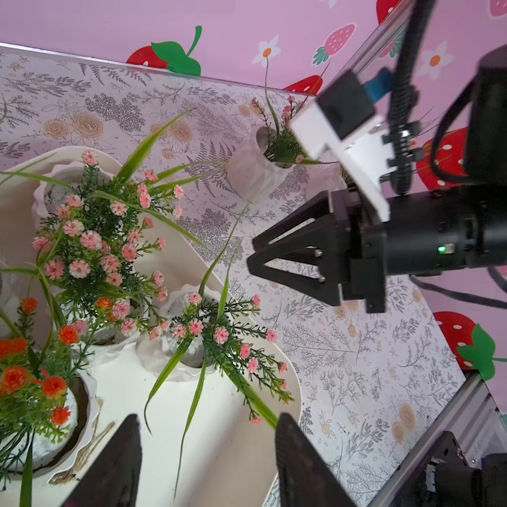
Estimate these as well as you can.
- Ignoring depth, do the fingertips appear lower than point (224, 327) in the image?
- yes
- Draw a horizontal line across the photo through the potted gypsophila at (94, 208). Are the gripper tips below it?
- yes
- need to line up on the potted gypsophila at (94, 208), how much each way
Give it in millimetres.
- left: 87 millimeters, up: 28 millimeters
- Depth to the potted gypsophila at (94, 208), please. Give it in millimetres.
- 207 millimeters
